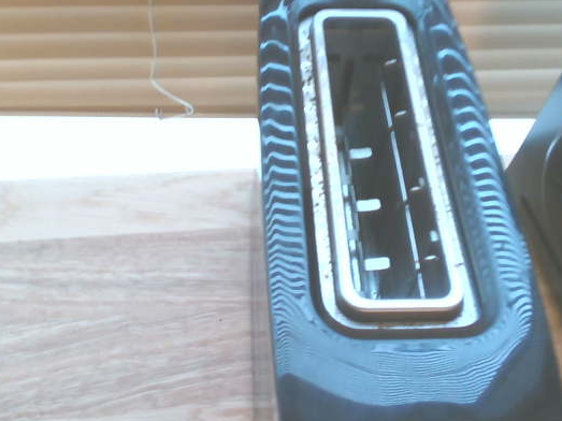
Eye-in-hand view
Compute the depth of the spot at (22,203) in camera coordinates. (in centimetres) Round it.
37 cm

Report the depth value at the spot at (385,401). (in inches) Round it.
7 in

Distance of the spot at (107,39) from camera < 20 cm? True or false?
false

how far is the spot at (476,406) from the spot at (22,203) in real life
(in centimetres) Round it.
28 cm

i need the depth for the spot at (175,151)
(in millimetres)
401 mm

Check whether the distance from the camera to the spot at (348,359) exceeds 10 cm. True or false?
true

